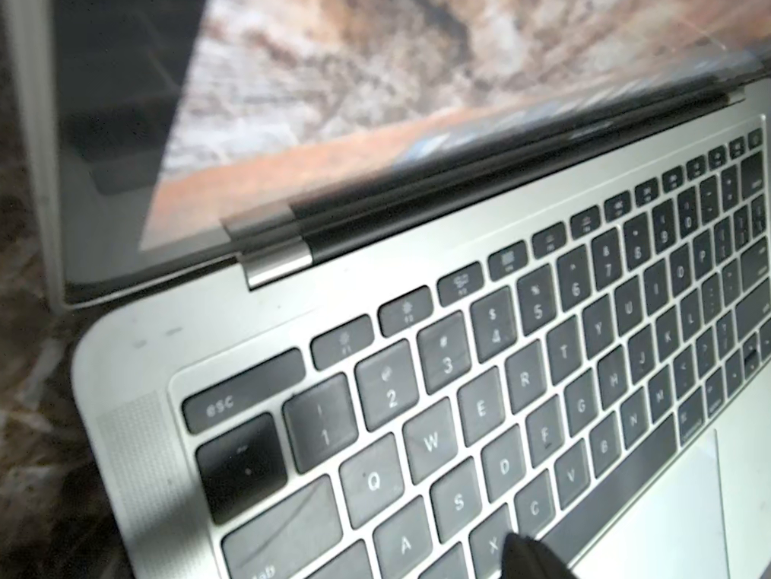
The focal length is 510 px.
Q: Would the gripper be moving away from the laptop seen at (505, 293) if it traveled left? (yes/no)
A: yes
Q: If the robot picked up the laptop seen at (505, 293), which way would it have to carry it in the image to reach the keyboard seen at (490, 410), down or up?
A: down
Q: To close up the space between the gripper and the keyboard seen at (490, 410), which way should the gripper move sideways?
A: right
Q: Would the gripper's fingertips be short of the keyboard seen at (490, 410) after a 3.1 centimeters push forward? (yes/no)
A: yes
